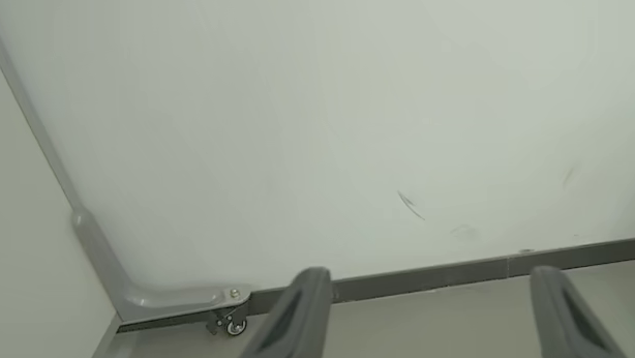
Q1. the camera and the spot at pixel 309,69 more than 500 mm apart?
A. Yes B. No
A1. A

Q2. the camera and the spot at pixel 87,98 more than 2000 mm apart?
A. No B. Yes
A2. A

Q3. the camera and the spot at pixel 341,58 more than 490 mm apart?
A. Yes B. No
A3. A

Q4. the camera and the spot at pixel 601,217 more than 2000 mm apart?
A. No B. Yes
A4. A

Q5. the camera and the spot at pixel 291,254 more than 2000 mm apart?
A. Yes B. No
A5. B

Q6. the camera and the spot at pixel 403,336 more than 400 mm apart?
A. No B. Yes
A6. B

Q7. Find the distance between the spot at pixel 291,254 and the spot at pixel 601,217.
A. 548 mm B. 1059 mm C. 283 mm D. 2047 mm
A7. A

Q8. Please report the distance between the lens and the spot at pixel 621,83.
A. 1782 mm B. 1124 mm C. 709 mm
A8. C

